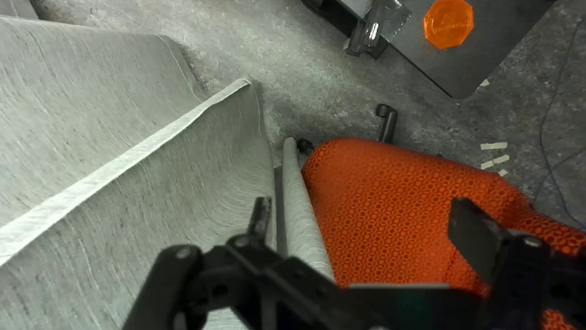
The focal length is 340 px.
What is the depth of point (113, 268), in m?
0.307
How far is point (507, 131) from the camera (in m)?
1.398
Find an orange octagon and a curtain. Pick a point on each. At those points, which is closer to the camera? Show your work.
Orange octagon: at (449, 23), depth ≈ 46.0 cm
Curtain: at (197, 183), depth ≈ 53.9 cm
Depths: 46.0 < 53.9
Answer: orange octagon
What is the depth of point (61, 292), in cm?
24.6
